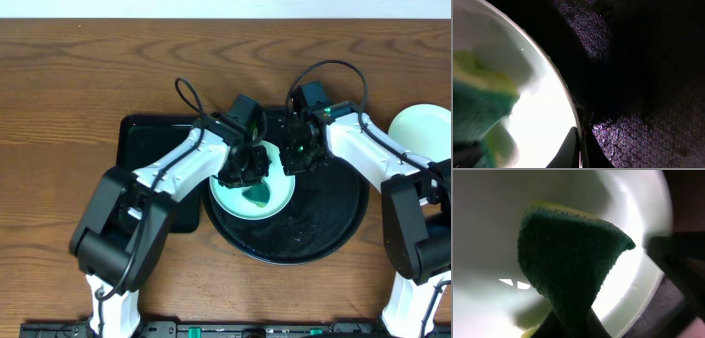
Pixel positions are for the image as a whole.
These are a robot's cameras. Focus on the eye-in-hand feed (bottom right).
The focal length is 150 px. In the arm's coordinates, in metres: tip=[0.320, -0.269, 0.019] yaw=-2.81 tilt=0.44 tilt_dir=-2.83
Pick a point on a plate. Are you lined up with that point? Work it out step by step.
Plate: at (463, 221)
Spot straight below the gripper: (558, 289)
Gap right in the picture ≈ -0.046 m
Gap up in the picture ≈ 0.055 m
Picture right, in the arm's axes = (cos(yaw), sin(yaw)) = (cos(-2.81), sin(-2.81)) = (-0.946, -0.326)
Picture up, in the arm's axes = (-sin(yaw), cos(yaw)) = (0.326, -0.946)
Move = gap right × picture right + gap up × picture up = -0.046 × (-0.946, -0.326) + 0.055 × (0.326, -0.946) = (0.061, -0.037) m
Target = tip + move = (0.320, -0.269) + (0.061, -0.037) = (0.381, -0.306) m
Length of the move = √(0.061² + (-0.037)²) = 0.071 m
Lined up (within 0.02 m)? 0.071 ≥ 0.02, so no
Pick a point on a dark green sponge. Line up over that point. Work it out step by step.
Dark green sponge: at (570, 258)
Spot straight below the gripper: (558, 289)
Gap right in the picture ≈ -0.005 m, after correcting for the viewing angle (in raw pixels, the point is right of the landing spot)
Gap up in the picture ≈ 0.042 m
Picture right, in the arm's axes = (cos(yaw), sin(yaw)) = (cos(-2.81), sin(-2.81)) = (-0.946, -0.326)
Picture up, in the arm's axes = (-sin(yaw), cos(yaw)) = (0.326, -0.946)
Move = gap right × picture right + gap up × picture up = -0.005 × (-0.946, -0.326) + 0.042 × (0.326, -0.946) = (0.018, -0.038) m
Target = tip + move = (0.320, -0.269) + (0.018, -0.038) = (0.338, -0.307) m
Length of the move = √(0.018² + (-0.038)²) = 0.042 m
Already lined up (within 0.02 m)? 0.042 ≥ 0.02, so no
